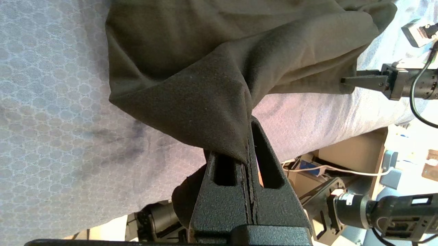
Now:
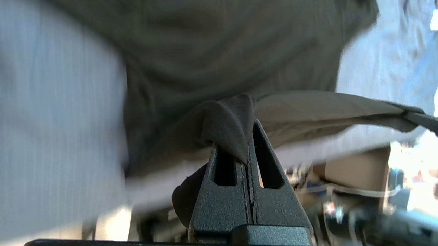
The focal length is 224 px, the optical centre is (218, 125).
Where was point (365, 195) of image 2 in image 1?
[358, 174]
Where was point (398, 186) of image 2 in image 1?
[391, 167]
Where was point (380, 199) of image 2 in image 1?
[373, 178]
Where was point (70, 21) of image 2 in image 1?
out of view
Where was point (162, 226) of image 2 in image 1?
[161, 211]
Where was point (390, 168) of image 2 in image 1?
[385, 150]
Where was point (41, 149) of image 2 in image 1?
[19, 144]
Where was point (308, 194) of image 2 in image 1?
[300, 172]
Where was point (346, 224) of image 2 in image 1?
[356, 210]
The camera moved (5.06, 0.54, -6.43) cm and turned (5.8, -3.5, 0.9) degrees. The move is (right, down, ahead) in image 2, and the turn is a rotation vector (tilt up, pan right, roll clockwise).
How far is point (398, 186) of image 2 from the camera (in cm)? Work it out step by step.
Match in image 1: (391, 167)
Lens distortion: small
Corrected for the turn = (391, 167) rotated by (-5.8, 3.5, -0.9) degrees = (420, 191)
Parallax in x = 420 - 398 = 22 px
Pixels from centre = 420 - 218 = 202 px
Depth = (focal length × move right - pixels from centre × move ahead) / parallax = (224 × 5.06 - 202 × (-6.43)) / 22 = (1133.44 - (-1298.86)) / 22 = 2432.3 / 22 = 110.6 cm
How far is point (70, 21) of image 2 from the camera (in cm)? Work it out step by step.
Match in image 1: out of view, so can't triangulate
Depth ≈ 20.5 cm
